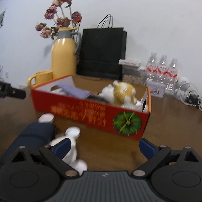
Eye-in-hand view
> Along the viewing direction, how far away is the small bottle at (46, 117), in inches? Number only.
10.7
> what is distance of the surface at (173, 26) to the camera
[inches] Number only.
18.4
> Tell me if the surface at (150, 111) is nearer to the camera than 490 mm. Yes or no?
Yes.
